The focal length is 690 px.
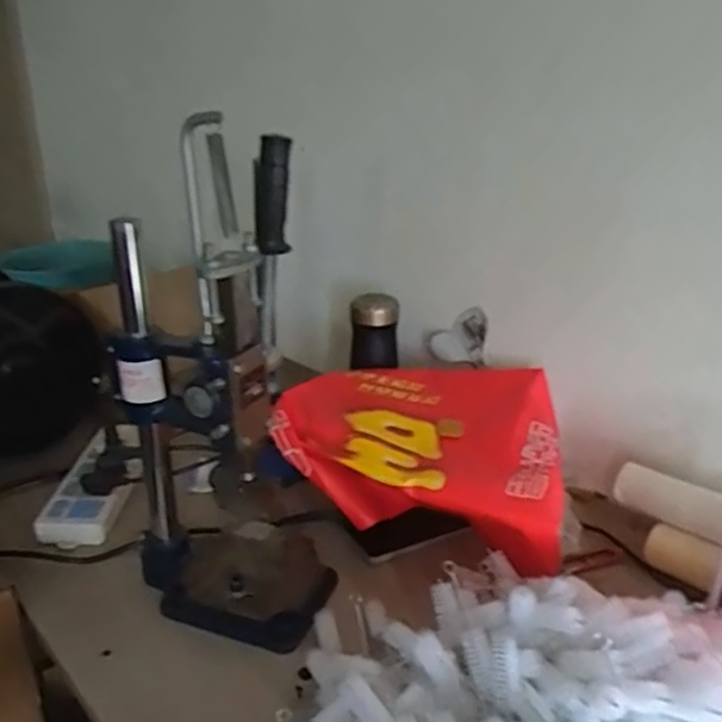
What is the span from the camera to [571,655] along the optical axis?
0.502 metres

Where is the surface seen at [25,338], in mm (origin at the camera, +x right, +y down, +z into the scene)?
(-443, -29, 909)

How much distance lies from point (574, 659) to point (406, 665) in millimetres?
131

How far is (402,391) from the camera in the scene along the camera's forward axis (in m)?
0.914

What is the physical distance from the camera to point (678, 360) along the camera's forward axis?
0.803 meters

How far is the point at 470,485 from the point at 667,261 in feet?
1.170

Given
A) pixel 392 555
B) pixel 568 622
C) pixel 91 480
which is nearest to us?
pixel 568 622

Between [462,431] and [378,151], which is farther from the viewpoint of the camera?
[378,151]

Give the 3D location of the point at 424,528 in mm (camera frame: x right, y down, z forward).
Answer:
(73, 192, 791)

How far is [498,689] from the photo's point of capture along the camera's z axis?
506mm

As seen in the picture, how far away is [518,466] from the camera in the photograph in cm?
72.1

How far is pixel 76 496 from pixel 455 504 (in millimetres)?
467

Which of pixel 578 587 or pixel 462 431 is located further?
pixel 462 431

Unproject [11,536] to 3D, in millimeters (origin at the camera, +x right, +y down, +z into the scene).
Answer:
(-411, 206, 808)

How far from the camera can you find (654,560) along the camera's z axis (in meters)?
0.749

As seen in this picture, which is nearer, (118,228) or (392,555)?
(118,228)

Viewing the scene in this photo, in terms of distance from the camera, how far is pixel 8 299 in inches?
33.97

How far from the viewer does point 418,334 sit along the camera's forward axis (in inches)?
41.81

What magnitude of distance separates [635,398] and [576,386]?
0.090 meters

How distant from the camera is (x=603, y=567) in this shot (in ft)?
2.507

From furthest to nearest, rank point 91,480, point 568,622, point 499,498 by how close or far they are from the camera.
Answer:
1. point 91,480
2. point 499,498
3. point 568,622

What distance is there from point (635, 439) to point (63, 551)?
2.264 ft

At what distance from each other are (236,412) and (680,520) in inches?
19.35
